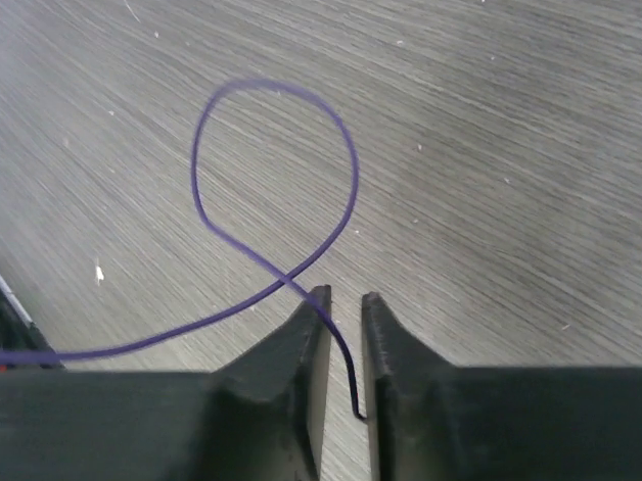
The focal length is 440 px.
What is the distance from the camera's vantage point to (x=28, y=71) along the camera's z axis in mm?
436

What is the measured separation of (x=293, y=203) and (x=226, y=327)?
9.3 cm

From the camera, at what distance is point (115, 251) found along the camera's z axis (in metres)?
0.354

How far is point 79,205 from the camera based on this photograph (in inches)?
15.09

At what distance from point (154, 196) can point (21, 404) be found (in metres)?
0.310

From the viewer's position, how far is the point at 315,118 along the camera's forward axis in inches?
9.68

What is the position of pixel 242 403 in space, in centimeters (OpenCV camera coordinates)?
(-0.8, 1.6, 4.4)

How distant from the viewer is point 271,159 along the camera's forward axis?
263 mm

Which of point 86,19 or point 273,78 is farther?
point 86,19

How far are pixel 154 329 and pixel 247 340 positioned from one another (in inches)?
3.61

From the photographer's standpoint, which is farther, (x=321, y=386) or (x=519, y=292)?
(x=519, y=292)

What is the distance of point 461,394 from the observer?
33mm

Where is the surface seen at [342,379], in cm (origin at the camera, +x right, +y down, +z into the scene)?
(1.2, 7.4, 23.4)

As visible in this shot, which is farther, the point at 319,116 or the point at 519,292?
the point at 319,116

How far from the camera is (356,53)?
0.231 meters

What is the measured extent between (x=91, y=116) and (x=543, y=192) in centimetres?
35.0

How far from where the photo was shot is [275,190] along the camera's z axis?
262 mm
